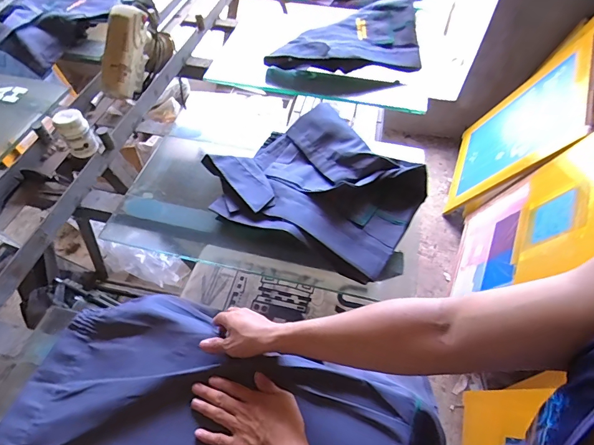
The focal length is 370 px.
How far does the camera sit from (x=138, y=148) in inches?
68.23

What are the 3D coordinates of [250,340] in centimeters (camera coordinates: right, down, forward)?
(-6.8, 17.2, 54.4)

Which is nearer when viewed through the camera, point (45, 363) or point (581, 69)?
point (45, 363)

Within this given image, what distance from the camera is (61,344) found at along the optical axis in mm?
594

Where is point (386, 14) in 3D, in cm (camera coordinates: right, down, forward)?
(26.0, -60.6, 108.7)

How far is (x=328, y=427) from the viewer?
547 mm

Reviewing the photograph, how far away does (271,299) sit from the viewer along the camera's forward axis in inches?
32.78

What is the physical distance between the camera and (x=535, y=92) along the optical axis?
1.773 meters

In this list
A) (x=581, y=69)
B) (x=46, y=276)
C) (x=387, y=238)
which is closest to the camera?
(x=387, y=238)

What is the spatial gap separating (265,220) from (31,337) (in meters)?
0.437

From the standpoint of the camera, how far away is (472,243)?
1.567m

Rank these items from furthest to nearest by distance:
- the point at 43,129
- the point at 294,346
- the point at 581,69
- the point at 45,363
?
the point at 581,69
the point at 43,129
the point at 45,363
the point at 294,346

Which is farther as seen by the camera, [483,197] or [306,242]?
[483,197]

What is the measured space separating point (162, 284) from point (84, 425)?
100.6 centimetres

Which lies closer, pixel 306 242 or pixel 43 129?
pixel 306 242

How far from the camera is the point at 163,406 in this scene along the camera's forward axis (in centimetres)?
55.0

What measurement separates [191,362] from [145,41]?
2.776 ft

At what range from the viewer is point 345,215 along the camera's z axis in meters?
0.717

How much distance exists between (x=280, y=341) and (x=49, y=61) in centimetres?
112.9

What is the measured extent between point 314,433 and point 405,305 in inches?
9.71

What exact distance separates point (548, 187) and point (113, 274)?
5.576 feet

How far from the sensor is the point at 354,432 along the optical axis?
543 millimetres

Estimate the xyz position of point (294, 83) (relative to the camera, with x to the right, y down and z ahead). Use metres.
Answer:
(-0.007, -0.388, 1.042)
